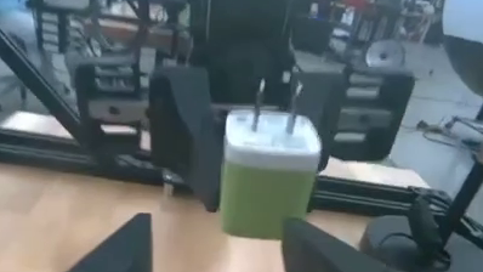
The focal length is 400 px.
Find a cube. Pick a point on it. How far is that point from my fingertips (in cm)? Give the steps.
Where the fingertips would meet: pixel (229, 243), depth ≈ 10.9 cm
Cube: pixel (272, 186), depth ≈ 13.9 cm
Ahead = object depth - fingertip depth = 13.9 - 10.9 = 3.0 cm
Right of the fingertips ≈ 1.8 cm
Down from the fingertips ≈ -1.5 cm
Total distance = √(ahead² + right² + down²) = √(3.0² + 1.8² + (-1.5)²) = 3.8 cm
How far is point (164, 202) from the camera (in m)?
0.52
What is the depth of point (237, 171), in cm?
13.8
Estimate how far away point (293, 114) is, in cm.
14.9
